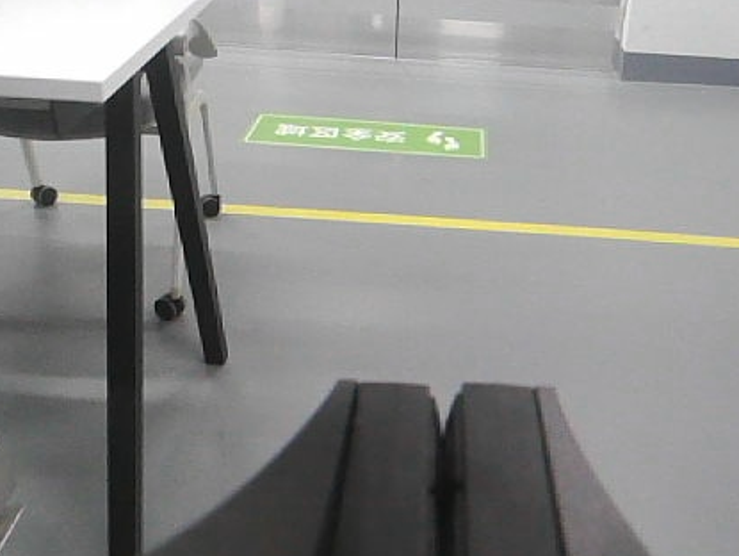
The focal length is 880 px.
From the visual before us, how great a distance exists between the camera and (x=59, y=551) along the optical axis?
1.361 meters

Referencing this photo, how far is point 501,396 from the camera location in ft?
0.364

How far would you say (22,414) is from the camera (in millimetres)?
1643

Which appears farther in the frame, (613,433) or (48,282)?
(48,282)

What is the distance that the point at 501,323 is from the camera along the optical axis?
1943 mm

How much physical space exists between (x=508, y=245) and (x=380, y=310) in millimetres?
473

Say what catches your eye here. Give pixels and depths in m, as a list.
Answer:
- white desk [38,16]: 1.150 m

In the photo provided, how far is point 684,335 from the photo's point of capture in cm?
190.6

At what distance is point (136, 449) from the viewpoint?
4.000 feet

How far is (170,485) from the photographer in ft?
4.811

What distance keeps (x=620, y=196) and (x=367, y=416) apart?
2.594 meters

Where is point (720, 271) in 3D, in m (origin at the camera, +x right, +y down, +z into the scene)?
(0.890, -0.015, 2.183)

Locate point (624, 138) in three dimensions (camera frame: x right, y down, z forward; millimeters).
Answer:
(898, -493, 3039)

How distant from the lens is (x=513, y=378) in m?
1.741

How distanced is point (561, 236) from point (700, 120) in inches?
48.35

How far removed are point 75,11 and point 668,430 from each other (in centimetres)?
121.9

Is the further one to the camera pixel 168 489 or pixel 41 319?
pixel 41 319
